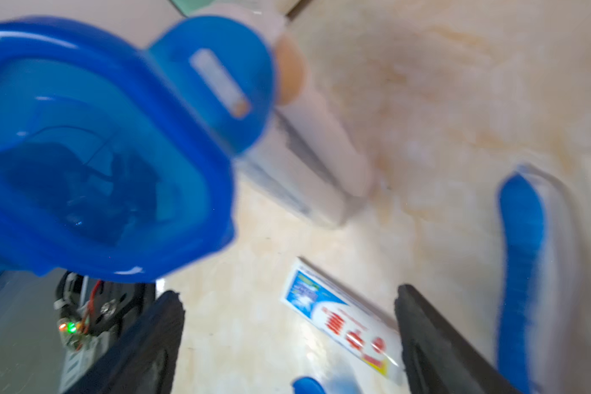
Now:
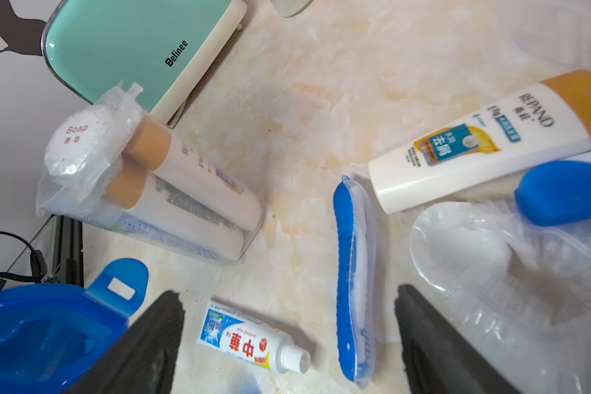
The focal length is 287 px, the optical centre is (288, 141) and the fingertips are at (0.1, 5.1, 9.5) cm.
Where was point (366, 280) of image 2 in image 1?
[556, 325]
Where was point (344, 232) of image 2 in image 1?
[520, 245]
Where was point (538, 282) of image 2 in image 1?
out of view
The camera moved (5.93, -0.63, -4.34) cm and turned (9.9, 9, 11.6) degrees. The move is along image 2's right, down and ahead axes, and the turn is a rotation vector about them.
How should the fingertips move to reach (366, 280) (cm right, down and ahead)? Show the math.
In image 1: (556, 325)
Lens distortion: small
With the camera's turn undone = (556, 325) rotated by (-9.9, -9, -11.6) degrees = (538, 316)
Disparity in x = 538 − 366 = 172 px
Pixels from centre = 538 − 288 = 250 px
Depth = (focal length × move right − pixels from centre × move ahead) / disparity = (287 × 5.93 − 250 × (-4.34)) / 172 = (1701.91 − (-1085)) / 172 = 2786.91 / 172 = 16.2 cm
Right of the camera ≈ 4.5 cm
Down from the camera ≈ 7.3 cm
Offset = (right, down, depth) − fingertips = (4.5, 7.3, 16.2) − (0.1, 5.1, 9.5) = (4.4, 2.2, 6.7) cm
Between the fingers? no
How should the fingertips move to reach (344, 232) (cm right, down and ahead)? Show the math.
In image 1: (520, 245)
Lens distortion: small
With the camera's turn undone = (520, 245) rotated by (-9.9, -9, -11.6) degrees = (484, 246)
Disparity in x = 484 − 344 = 140 px
Pixels from centre = 484 − 288 = 196 px
Depth = (focal length × move right − pixels from centre × move ahead) / disparity = (287 × 5.93 − 196 × (-4.34)) / 140 = (1701.91 − (-850.64)) / 140 = 2552.55 / 140 = 18.2 cm
Right of the camera ≈ 3.6 cm
Down from the camera ≈ 5.4 cm
Offset = (right, down, depth) − fingertips = (3.6, 5.4, 18.2) − (0.1, 5.1, 9.5) = (3.5, 0.3, 8.7) cm
Between the fingers? no
